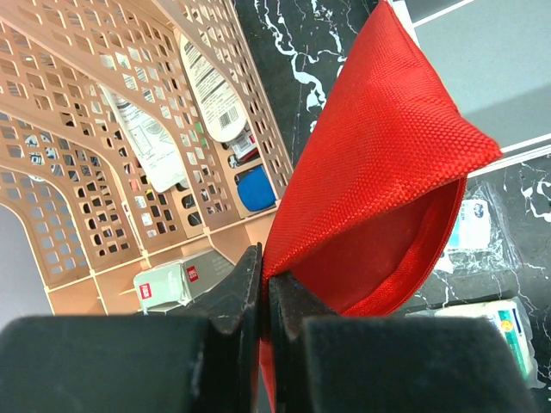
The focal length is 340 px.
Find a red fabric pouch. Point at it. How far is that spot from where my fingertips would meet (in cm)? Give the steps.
Where the fingertips would meet: pixel (265, 251), depth ≈ 14.9 cm
Red fabric pouch: pixel (366, 215), depth ≈ 8.7 cm
Forward = object depth - fingertip depth = 8.7 - 14.9 = -6.2 cm
Right of the fingertips ≈ 2.7 cm
Down from the fingertips ≈ -1.7 cm
Distance = √(forward² + right² + down²) = √((-6.2)² + 2.7² + (-1.7)²) = 7.0 cm
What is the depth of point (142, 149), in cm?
40.3
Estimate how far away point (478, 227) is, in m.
0.329
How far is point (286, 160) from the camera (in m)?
0.377
